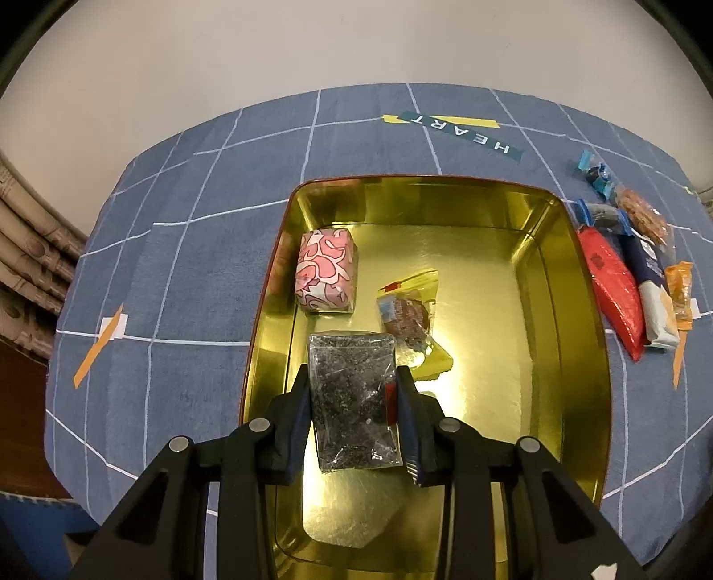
| the pink patterned packet width (metres) | 0.037 |
| estimated 3D distance, the yellow wrapper at (408,315) to the gold tin at (566,357) (metres) | 0.107 |
| the pink patterned packet span (metres) | 0.053 |
